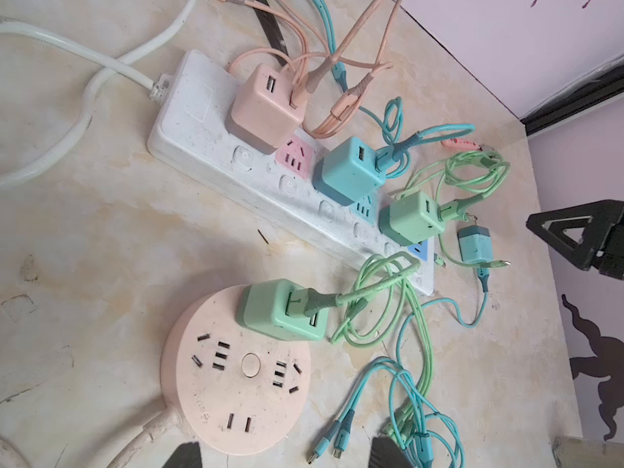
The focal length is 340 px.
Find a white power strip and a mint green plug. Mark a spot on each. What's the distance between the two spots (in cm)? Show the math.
White power strip: pixel (191, 140), depth ≈ 23.1 cm
Mint green plug: pixel (269, 315), depth ≈ 19.3 cm
Offset in the image plane ≈ 11.8 cm
Depth offset = 23.1 - 19.3 = 3.8 cm
Distance = √(offset in the image plane² + depth offset²) = √(11.8² + 3.8²) = 12.4 cm
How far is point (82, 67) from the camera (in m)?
0.229
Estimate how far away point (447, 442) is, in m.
0.376
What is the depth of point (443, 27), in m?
0.605
